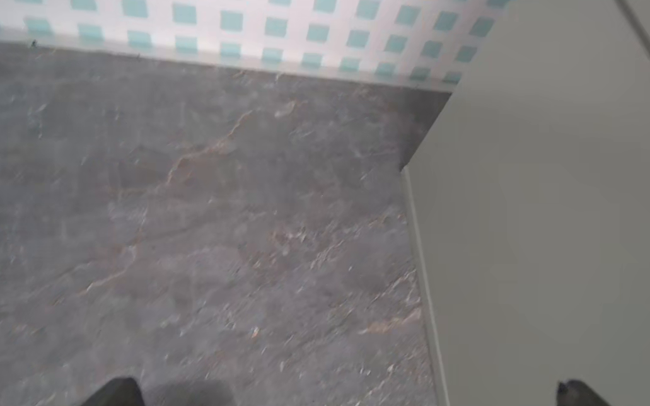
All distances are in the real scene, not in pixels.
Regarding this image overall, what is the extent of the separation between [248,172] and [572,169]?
34.9 centimetres

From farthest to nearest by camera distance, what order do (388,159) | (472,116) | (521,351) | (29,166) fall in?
(388,159)
(29,166)
(472,116)
(521,351)

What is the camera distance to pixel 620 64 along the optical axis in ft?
0.768

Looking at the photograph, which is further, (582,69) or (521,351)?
(521,351)

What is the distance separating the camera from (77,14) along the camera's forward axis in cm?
54.3

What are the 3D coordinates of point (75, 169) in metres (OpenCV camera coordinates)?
(-0.267, -0.035, 0.468)

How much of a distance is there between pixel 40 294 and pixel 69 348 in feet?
0.187

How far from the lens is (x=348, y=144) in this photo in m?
0.562

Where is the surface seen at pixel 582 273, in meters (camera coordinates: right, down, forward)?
(0.162, 0.041, 0.262)

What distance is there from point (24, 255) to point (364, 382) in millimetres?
345

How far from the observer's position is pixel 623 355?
0.768 ft

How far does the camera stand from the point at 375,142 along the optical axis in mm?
574

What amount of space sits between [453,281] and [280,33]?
39.2 centimetres

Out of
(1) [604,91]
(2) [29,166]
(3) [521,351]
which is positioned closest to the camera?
(1) [604,91]

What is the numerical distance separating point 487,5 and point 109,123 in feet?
1.703

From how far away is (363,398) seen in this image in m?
0.427

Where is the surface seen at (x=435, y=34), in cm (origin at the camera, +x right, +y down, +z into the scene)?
(16.7, -23.7, 60.9)

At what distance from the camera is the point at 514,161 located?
32.9cm

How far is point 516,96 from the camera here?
1.076 feet

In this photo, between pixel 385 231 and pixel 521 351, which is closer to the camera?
pixel 521 351

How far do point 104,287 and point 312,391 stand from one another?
21.8 centimetres

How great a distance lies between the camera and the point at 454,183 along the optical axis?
1.384ft
